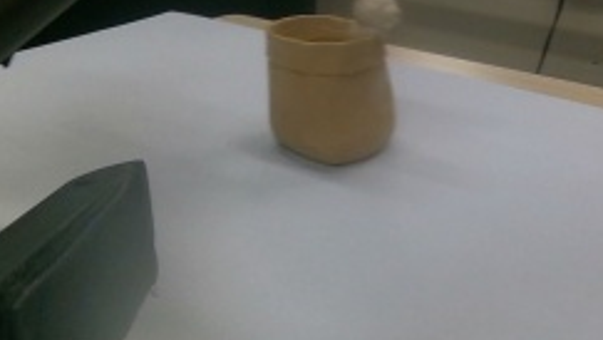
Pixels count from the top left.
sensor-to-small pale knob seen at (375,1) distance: 0.31 m
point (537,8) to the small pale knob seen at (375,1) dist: 1.28 m
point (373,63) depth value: 0.32 m
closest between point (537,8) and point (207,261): Point (207,261)
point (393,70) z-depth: 0.48 m
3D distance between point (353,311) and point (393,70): 0.30 m
